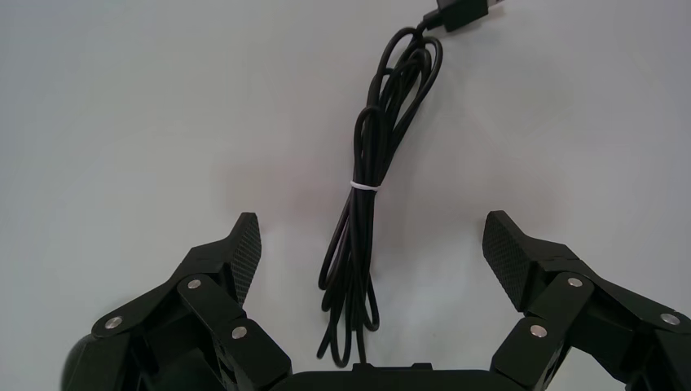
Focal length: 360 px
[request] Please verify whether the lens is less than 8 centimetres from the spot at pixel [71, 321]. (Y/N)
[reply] N.
